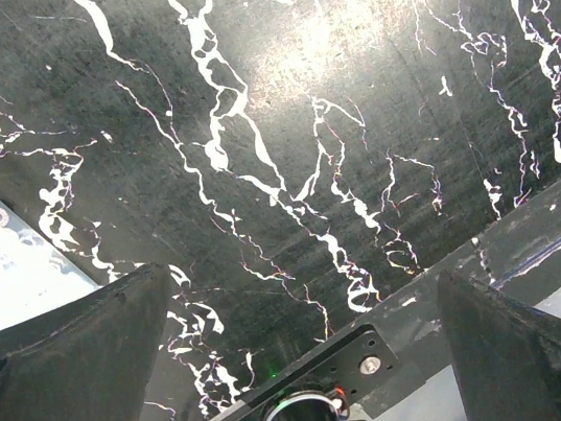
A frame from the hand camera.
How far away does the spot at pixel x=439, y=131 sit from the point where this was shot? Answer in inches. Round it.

12 in

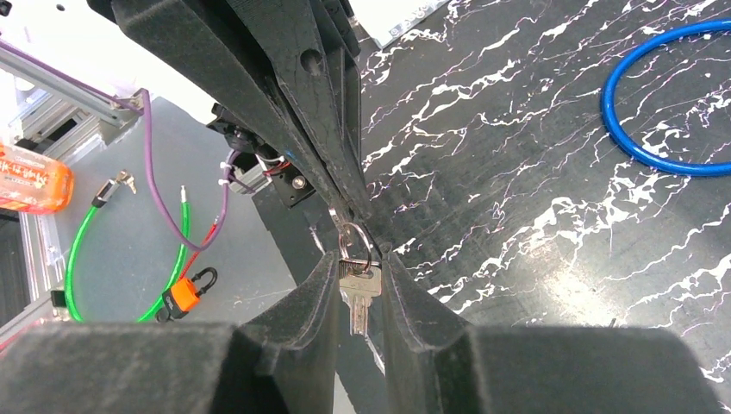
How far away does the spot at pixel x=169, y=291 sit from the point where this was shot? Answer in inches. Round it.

21 in

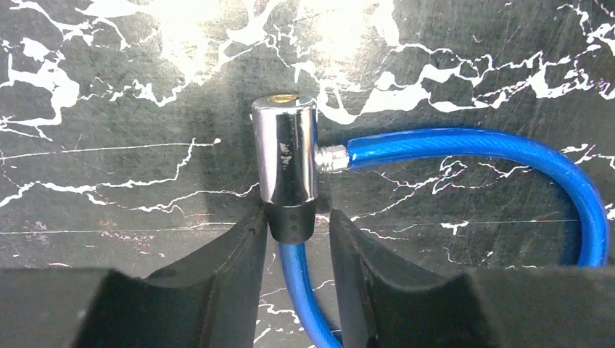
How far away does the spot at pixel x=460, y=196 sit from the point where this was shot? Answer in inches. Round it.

7 in

